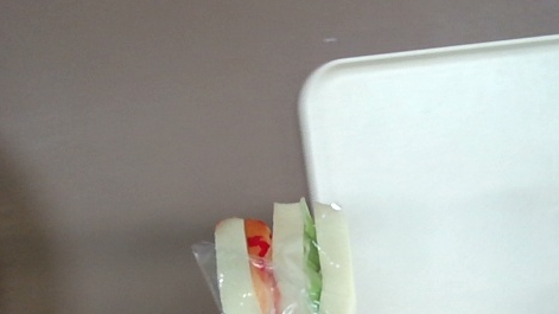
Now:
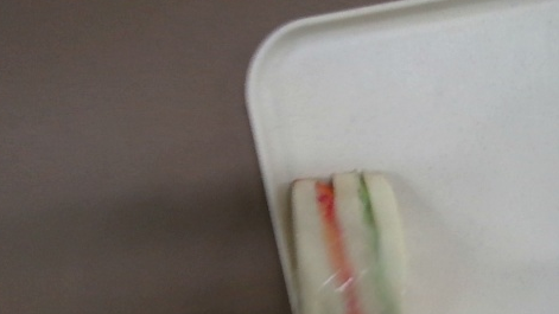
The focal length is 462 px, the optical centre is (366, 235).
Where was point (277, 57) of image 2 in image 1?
[319, 82]
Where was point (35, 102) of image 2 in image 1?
[151, 102]
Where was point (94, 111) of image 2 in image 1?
[191, 110]
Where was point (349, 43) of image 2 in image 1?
[368, 76]
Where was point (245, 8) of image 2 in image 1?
[300, 49]
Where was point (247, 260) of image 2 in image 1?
hidden
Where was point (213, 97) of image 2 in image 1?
[273, 106]
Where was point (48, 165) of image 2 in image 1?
[154, 145]
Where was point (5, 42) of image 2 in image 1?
[137, 61]
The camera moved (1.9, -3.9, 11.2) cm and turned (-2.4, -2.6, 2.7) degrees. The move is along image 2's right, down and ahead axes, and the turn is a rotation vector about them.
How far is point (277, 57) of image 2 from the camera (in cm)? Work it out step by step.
In image 1: (319, 82)
Lens distortion: small
Corrected for the turn = (319, 82) rotated by (2.4, 2.6, -2.7) degrees = (332, 63)
Disparity in x = 332 − 277 = 55 px
Pixels from centre = 332 − 366 = -34 px
Depth = (focal length × move right − pixels from centre × move ahead) ÷ disparity = (462 × 1.9 − (-34) × 11.2) ÷ 55 = (877.8 − (-380.8)) ÷ 55 = 1258.6 ÷ 55 = 22.9 cm
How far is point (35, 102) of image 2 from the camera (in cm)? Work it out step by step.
In image 1: (151, 102)
Lens distortion: small
Corrected for the turn = (151, 102) rotated by (2.4, 2.6, -2.7) degrees = (167, 93)
Disparity in x = 167 − 35 = 132 px
Pixels from centre = 167 − 366 = -199 px
Depth = (focal length × move right − pixels from centre × move ahead) ÷ disparity = (462 × 1.9 − (-199) × 11.2) ÷ 132 = (877.8 − (-2228.8)) ÷ 132 = 3106.6 ÷ 132 = 23.5 cm
